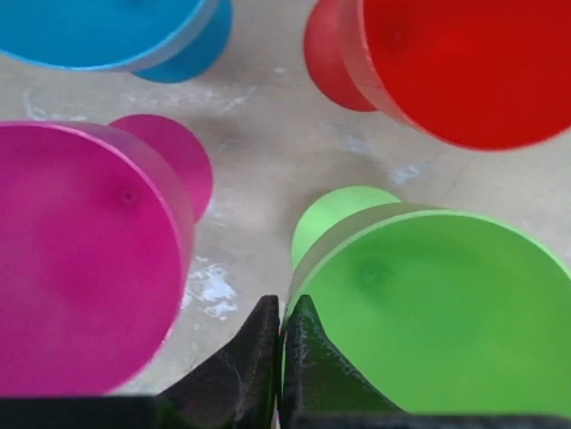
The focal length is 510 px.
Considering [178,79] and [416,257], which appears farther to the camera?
[178,79]

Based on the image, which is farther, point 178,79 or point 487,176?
point 487,176

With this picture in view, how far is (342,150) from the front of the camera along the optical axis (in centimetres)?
30.5

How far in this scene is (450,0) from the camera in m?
0.208

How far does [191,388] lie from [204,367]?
11 mm

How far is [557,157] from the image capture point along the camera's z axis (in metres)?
0.313

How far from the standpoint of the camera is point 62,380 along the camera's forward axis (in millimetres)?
163

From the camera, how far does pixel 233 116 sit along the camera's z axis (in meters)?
0.298

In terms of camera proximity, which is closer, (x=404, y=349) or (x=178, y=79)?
(x=404, y=349)

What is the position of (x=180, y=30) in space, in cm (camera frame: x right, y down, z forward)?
(-2.6, -4.6, 13.1)

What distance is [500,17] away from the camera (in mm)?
193

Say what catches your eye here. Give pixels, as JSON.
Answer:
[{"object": "green glass", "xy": [454, 315]}, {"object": "magenta glass", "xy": [26, 255]}]

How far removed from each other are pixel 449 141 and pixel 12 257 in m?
0.155

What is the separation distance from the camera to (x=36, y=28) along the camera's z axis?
0.525 feet

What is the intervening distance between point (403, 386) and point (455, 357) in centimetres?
2.1

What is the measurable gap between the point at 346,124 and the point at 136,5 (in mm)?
131

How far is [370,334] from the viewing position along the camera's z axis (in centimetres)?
19.0

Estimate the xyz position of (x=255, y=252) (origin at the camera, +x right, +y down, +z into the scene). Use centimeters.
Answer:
(-1.8, 2.3, 31.7)
